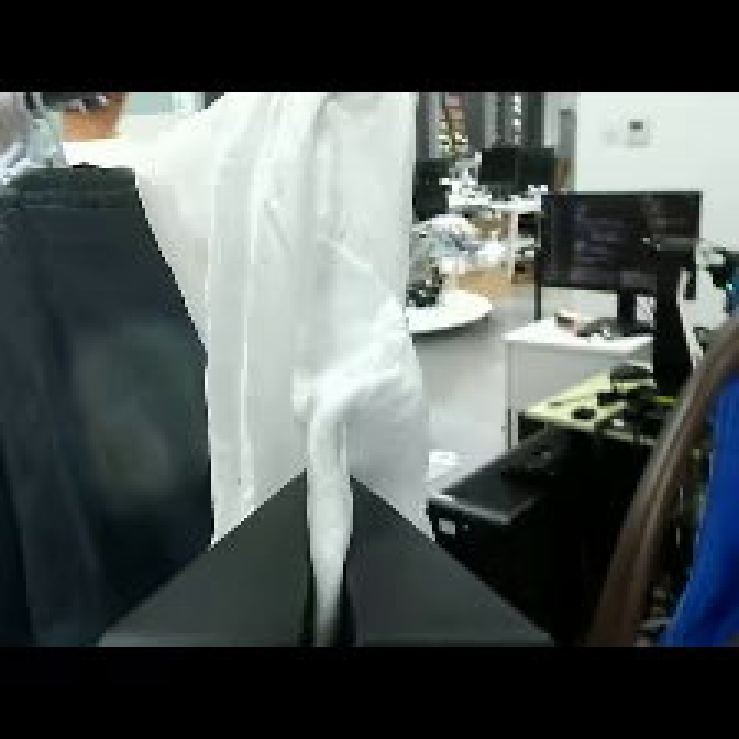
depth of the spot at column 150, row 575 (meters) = 0.756
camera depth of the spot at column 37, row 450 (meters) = 0.706
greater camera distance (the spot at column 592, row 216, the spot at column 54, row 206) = spot at column 592, row 216
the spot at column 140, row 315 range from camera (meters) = 0.732
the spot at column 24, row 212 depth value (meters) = 0.679
